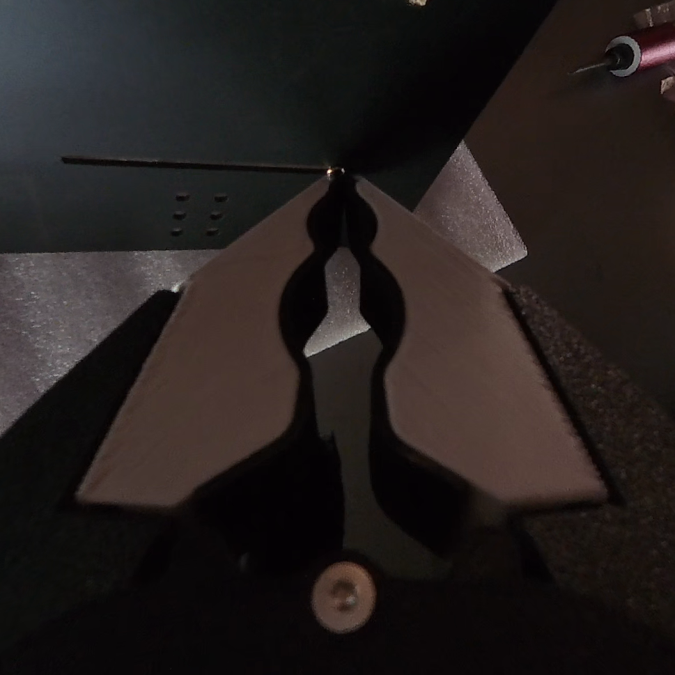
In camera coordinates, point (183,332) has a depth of 88 millimetres.
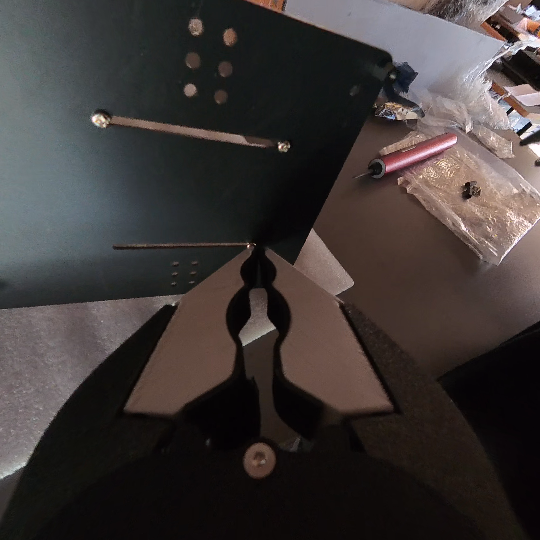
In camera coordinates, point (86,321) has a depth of 150 millimetres.
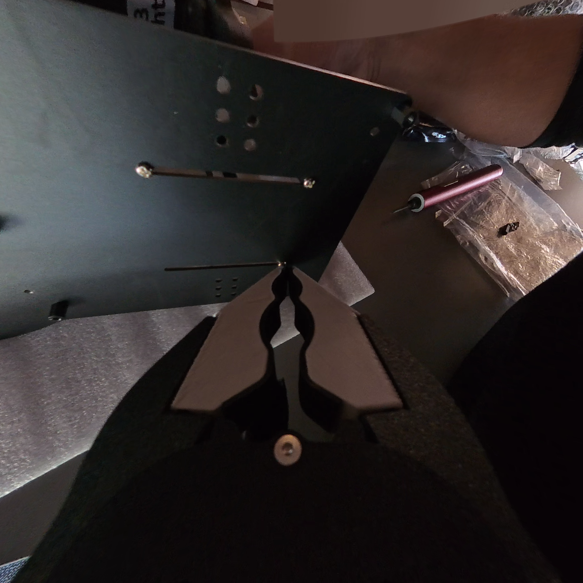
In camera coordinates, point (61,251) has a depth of 107 millimetres.
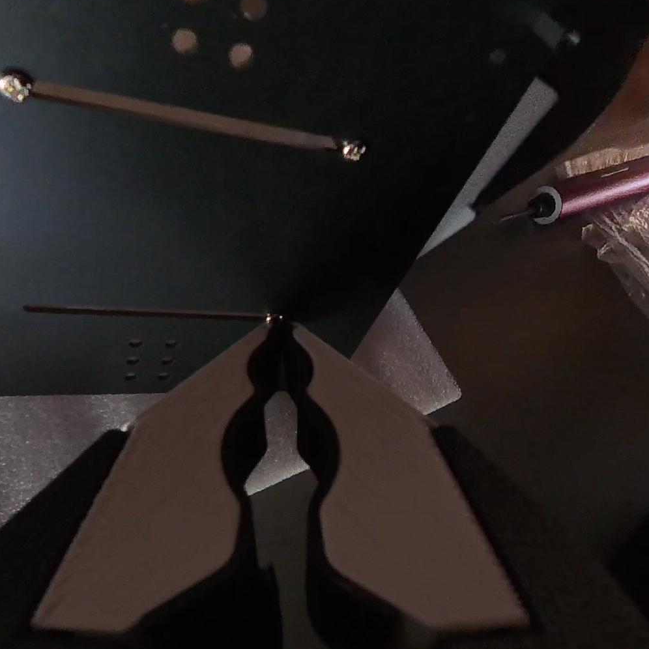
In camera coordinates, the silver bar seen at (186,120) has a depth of 99 millimetres.
